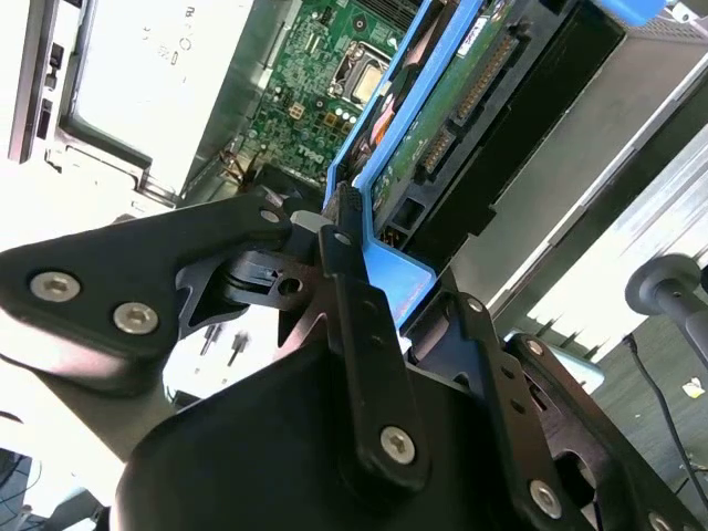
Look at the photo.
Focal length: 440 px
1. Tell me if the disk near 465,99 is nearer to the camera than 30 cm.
Yes
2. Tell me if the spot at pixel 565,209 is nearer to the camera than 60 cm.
Yes
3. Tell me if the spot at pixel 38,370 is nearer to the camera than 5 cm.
No
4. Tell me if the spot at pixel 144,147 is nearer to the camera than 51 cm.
Yes
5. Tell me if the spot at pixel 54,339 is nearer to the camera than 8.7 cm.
Yes
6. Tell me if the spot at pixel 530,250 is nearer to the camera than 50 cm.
Yes
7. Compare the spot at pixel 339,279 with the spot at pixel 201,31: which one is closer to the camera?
spot at pixel 339,279
